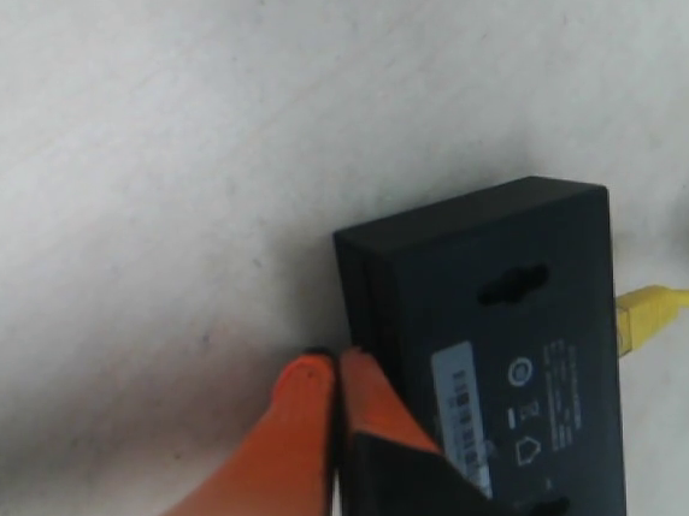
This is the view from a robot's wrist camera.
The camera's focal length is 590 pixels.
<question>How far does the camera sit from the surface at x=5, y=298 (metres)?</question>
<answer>It's 0.092 metres away.</answer>
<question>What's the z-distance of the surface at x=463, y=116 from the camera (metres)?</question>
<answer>0.144 metres.</answer>
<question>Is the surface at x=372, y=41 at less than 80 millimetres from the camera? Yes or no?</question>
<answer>No</answer>
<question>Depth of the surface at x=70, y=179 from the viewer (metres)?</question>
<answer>The camera is 0.094 metres from the surface at x=70, y=179.</answer>
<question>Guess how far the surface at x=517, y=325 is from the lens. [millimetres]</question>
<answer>It's roughly 121 millimetres from the lens.</answer>
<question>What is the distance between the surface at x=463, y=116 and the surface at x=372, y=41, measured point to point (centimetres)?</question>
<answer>roughly 3.2 centimetres</answer>
